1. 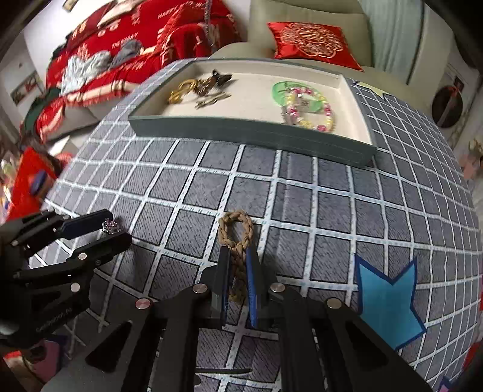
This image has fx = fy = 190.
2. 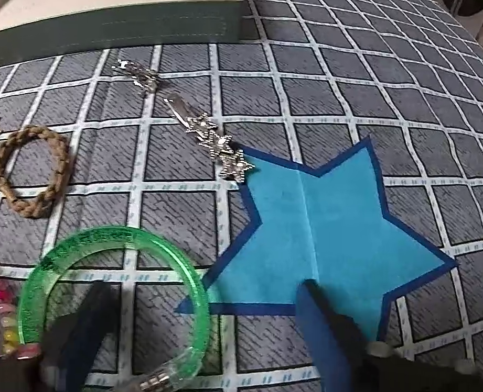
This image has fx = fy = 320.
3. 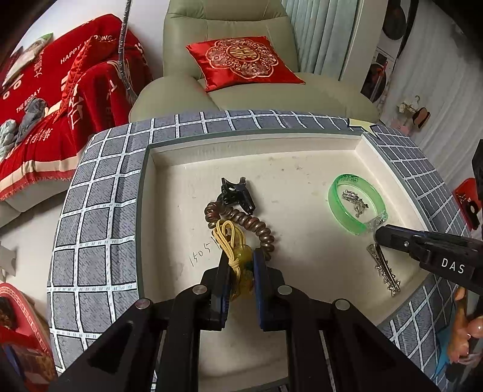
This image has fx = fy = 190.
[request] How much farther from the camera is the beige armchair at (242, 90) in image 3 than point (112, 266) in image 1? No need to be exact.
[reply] 413 millimeters
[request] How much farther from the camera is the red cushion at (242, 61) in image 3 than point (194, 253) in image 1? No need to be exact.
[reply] 429 millimeters
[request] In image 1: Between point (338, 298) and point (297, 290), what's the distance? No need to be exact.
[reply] 35 millimeters
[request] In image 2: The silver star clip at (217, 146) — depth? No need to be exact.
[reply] 153 millimeters
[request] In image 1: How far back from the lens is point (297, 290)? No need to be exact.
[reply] 119 millimeters
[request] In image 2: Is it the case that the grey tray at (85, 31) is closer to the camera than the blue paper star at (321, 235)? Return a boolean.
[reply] false
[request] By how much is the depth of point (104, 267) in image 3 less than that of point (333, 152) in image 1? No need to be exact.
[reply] 40 millimeters
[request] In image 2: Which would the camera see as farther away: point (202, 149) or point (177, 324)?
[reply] point (202, 149)
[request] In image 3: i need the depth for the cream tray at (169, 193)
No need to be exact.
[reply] 167 millimeters
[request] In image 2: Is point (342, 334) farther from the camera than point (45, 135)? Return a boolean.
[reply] false
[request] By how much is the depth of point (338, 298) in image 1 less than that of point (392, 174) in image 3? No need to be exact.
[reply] 75 millimeters
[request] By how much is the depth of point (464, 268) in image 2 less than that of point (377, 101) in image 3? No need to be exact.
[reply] 1273 millimeters
